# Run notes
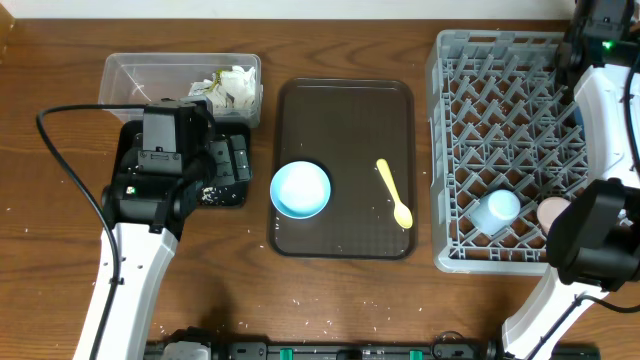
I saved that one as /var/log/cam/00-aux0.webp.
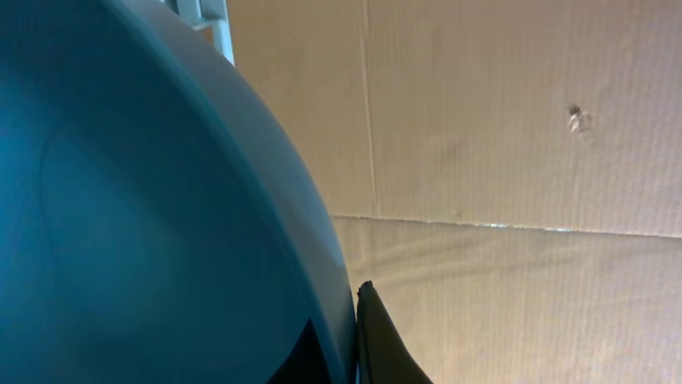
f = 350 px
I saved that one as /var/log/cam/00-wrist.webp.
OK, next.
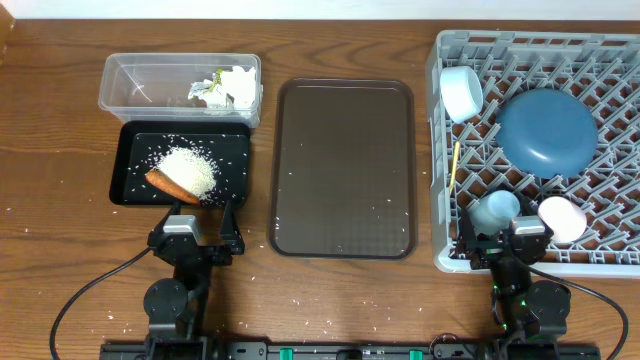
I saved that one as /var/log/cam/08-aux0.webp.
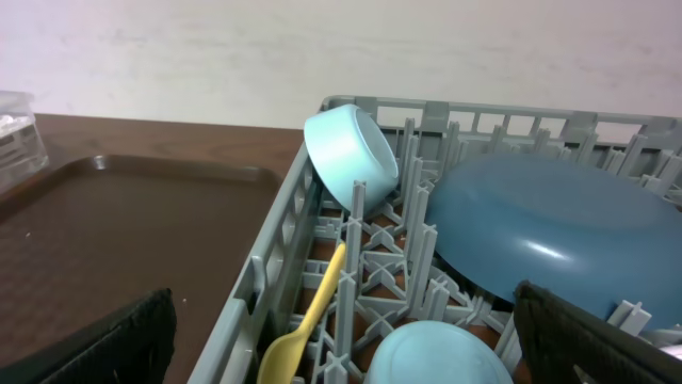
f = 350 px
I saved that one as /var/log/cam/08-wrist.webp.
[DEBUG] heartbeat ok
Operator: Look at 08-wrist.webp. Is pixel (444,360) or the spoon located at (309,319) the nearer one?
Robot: Pixel (444,360).
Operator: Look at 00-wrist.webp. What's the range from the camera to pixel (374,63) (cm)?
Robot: Approx. 36.4 cm.
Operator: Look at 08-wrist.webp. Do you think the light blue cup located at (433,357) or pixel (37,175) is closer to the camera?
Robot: The light blue cup located at (433,357).
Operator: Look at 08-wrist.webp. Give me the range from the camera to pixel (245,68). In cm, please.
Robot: Approx. 57.6 cm.
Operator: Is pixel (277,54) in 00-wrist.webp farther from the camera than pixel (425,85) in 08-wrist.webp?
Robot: No.
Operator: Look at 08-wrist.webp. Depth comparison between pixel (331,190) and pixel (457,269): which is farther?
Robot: Pixel (331,190).
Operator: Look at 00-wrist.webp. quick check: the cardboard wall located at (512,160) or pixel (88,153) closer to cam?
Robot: Pixel (88,153).
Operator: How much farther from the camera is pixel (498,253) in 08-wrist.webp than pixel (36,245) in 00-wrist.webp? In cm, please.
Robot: 10.1 cm.
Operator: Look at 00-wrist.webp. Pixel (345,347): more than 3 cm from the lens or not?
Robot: Yes.
